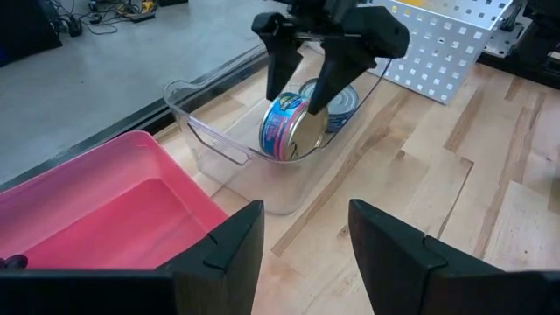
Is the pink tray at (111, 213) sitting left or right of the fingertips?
Easy: left.
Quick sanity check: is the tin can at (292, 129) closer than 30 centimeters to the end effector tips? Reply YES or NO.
YES
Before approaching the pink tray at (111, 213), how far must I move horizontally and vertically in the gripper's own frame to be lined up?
Move 19.7 centimeters left and 10.3 centimeters down.
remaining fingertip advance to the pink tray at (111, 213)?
17.1 centimeters forward.
